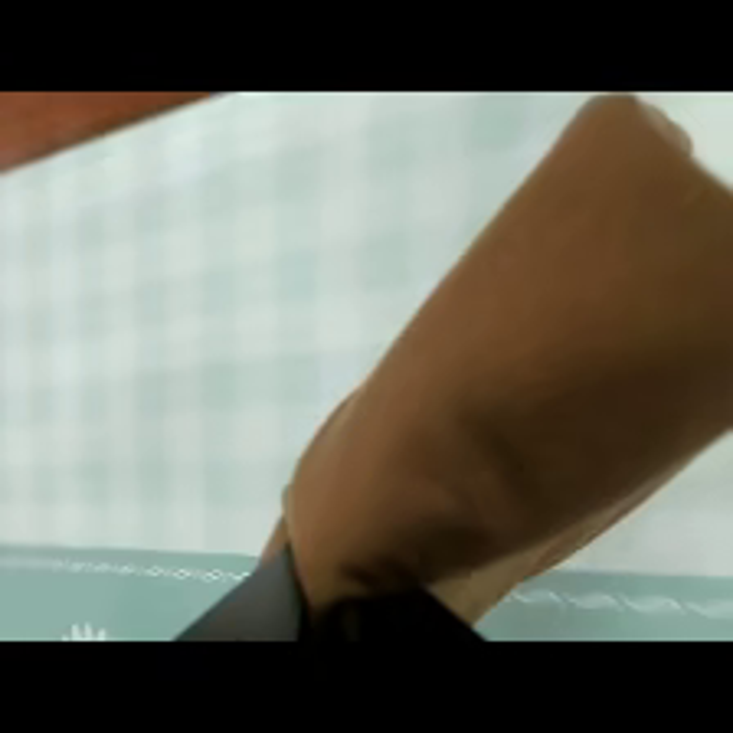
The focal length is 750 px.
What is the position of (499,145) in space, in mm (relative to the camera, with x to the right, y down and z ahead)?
(120, -174, 500)

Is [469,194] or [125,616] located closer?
[469,194]

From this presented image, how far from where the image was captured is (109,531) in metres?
0.71

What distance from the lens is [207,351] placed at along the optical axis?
2.096 ft

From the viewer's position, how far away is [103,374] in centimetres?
71.0

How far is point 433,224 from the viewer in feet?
1.72

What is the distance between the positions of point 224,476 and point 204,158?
0.891 feet

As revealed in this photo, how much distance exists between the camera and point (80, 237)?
0.73 meters

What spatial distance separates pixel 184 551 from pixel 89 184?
1.183ft

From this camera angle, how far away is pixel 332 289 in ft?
1.87

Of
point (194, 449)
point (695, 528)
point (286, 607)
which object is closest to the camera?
point (286, 607)

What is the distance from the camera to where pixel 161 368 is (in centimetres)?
66.8

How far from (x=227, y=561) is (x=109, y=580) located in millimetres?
150

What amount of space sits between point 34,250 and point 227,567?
38.8cm

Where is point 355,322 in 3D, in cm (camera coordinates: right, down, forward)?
(2.7, -6.3, 55.8)

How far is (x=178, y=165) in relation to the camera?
658mm

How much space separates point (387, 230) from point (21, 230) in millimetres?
430

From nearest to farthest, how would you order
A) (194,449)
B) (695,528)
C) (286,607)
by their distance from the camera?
1. (286,607)
2. (695,528)
3. (194,449)

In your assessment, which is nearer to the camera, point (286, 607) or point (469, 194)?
point (286, 607)

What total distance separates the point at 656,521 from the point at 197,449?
365 mm

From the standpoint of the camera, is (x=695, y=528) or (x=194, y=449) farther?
(x=194, y=449)

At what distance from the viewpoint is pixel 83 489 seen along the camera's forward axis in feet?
2.39

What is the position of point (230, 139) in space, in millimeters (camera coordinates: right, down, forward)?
(-73, -224, 626)
